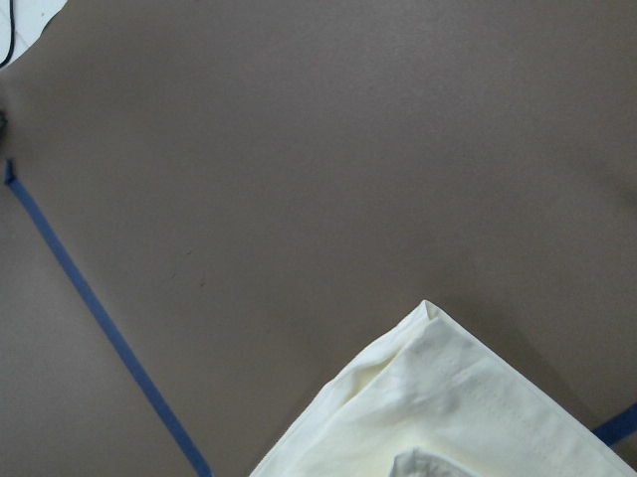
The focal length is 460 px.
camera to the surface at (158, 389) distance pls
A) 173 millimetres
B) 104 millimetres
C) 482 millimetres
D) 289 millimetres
D
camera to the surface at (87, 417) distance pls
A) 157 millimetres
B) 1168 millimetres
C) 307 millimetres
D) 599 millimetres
C
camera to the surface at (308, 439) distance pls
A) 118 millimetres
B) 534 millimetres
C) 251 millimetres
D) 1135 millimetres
C
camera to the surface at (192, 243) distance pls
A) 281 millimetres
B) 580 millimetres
A
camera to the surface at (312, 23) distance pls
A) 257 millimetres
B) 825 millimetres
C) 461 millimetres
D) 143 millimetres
A
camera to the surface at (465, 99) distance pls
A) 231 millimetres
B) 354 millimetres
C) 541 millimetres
A
